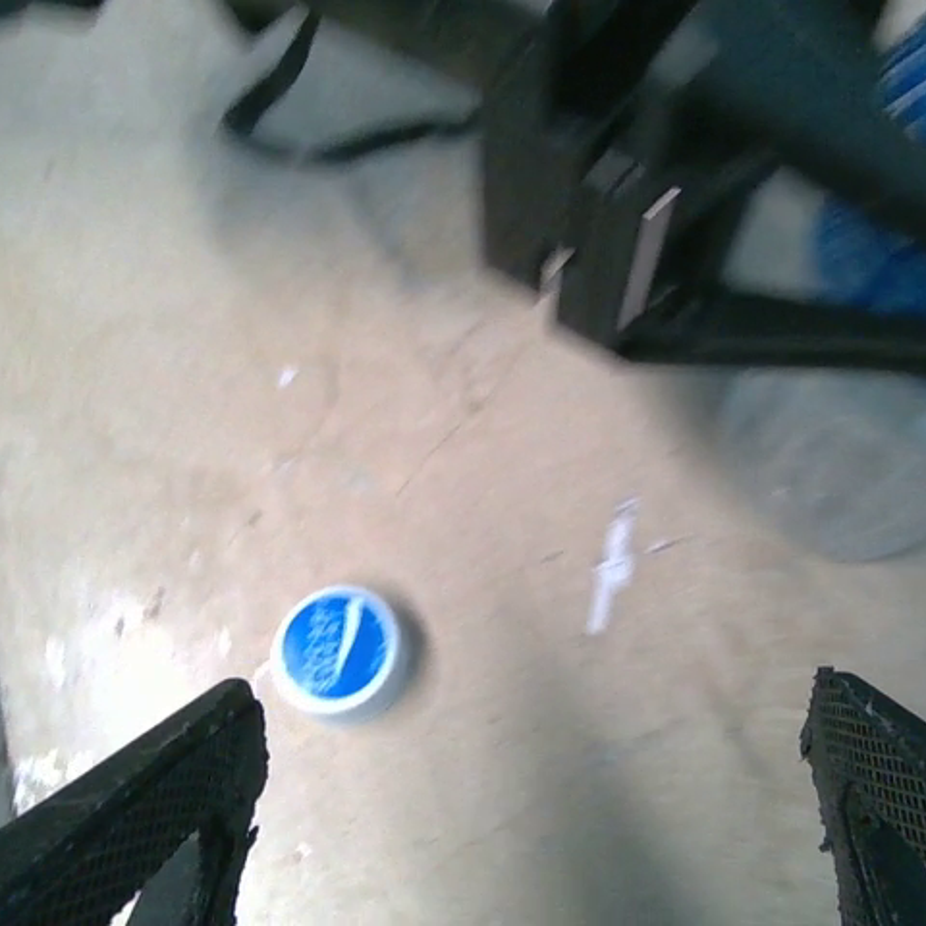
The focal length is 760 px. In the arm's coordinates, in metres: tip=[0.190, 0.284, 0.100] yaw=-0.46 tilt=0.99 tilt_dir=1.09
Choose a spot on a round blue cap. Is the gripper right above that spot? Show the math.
Round blue cap: at (342, 651)
Going straight down, the gripper lands at: (529, 788)
Offset right in the image: about -0.043 m
Offset up in the image: about 0.028 m
Image right, in the arm's axes = (cos(yaw), sin(yaw)) = (cos(-0.46), sin(-0.46)) = (0.896, -0.444)
Image up, in the arm's axes = (-sin(yaw), cos(yaw)) = (0.444, 0.896)
Move = offset right * image right + offset up * image up = -0.043 * (0.896, -0.444) + 0.028 * (0.444, 0.896) = (-0.026, 0.044) m
Goal = tip + move = (0.190, 0.284) + (-0.026, 0.044) = (0.164, 0.328) m
Length of the move = sqrt((-0.026)^2 + 0.044^2) = 0.051 m
Lined up (within 0.02 m)? 0.051 >= 0.02, so no
